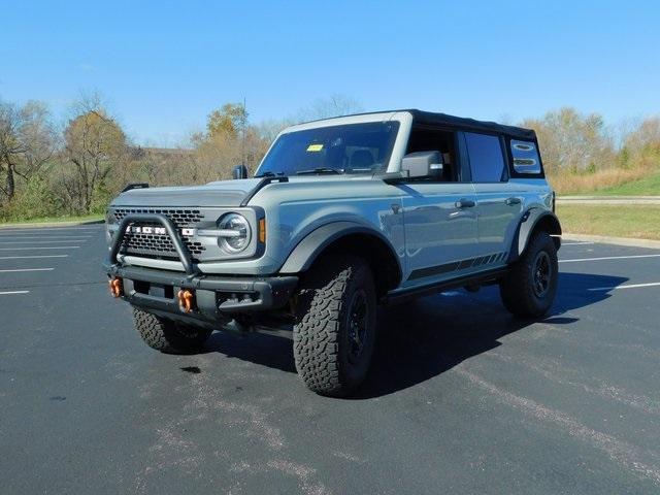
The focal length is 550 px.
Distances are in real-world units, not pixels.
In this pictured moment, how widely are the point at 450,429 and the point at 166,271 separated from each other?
198 cm

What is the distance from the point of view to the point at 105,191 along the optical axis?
119ft

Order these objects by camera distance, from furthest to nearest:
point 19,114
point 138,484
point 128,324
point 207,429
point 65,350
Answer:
point 19,114, point 128,324, point 65,350, point 207,429, point 138,484

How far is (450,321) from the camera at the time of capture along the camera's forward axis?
18.7 feet

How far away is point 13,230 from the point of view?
73.6ft

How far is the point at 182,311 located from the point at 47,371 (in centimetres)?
164

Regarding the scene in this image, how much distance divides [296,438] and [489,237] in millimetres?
2790

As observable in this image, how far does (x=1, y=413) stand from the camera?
3.43 m

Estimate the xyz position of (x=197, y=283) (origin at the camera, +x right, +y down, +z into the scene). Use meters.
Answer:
(-0.77, 0.21, 3.19)

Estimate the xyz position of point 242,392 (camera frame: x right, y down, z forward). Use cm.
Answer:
(-59, 99, 373)

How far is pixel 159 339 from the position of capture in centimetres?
443

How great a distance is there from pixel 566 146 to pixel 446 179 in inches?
2097

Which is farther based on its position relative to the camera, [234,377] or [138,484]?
[234,377]

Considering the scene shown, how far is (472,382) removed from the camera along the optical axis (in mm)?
3855

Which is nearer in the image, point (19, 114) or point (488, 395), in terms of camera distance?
point (488, 395)

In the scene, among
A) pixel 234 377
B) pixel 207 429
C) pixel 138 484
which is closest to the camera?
pixel 138 484

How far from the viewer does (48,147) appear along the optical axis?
3516cm

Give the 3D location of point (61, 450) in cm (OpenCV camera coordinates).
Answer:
(-143, 108, 291)

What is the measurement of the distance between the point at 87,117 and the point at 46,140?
3230 mm

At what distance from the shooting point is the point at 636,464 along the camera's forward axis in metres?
2.68

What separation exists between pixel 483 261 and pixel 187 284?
112 inches

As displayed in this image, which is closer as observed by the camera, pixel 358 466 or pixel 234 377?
pixel 358 466

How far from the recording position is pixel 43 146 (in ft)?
115
